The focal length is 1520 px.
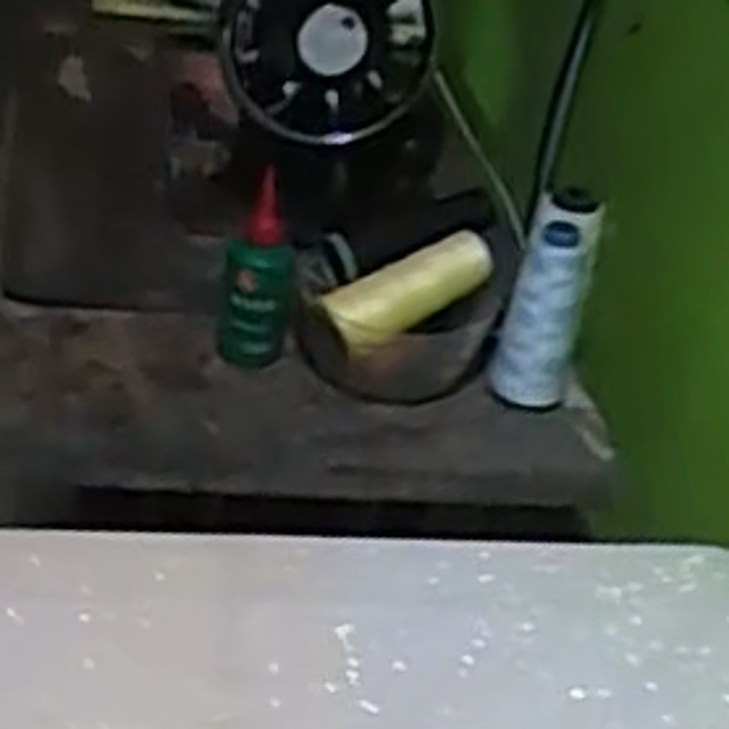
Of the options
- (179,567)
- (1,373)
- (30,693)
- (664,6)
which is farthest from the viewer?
(664,6)

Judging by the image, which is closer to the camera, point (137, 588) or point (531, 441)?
point (137, 588)

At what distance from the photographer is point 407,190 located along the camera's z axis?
1.03 metres

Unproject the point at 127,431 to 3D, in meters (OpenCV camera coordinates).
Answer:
(-0.135, 0.038, 0.852)

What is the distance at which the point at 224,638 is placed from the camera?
70.2 cm

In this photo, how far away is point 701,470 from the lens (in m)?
0.85

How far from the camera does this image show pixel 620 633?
739 mm

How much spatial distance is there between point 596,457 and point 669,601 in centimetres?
14.8

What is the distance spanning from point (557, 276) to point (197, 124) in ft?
1.36

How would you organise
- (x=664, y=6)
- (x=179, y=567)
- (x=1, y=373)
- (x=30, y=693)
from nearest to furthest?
(x=30, y=693) < (x=179, y=567) < (x=1, y=373) < (x=664, y=6)

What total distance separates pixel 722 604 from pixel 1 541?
361 mm

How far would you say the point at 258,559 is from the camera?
75.2cm

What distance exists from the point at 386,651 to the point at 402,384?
229 millimetres

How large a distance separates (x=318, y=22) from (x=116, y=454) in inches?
10.73

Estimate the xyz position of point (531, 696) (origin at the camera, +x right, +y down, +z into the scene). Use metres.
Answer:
(0.076, 0.153, 0.695)

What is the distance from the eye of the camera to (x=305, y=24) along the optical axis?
2.888 feet

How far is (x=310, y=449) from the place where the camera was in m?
0.86

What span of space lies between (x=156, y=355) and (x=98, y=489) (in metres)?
0.10

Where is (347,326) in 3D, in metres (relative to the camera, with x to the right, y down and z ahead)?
(-0.010, -0.021, 0.872)

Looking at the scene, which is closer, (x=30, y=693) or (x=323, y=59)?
(x=30, y=693)

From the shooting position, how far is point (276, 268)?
89.0 centimetres

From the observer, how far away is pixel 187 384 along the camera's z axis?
2.912 feet

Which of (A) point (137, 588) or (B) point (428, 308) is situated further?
(B) point (428, 308)
